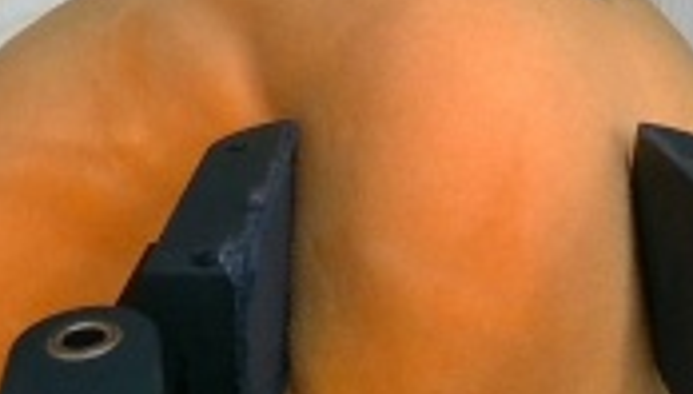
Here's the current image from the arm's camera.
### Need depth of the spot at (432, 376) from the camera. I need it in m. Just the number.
0.088

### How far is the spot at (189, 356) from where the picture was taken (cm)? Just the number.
7.5

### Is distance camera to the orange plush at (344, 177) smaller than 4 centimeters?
no

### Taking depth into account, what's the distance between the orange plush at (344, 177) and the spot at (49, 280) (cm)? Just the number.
4.3

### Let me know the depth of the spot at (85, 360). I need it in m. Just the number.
0.067

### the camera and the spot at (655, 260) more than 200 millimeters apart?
no

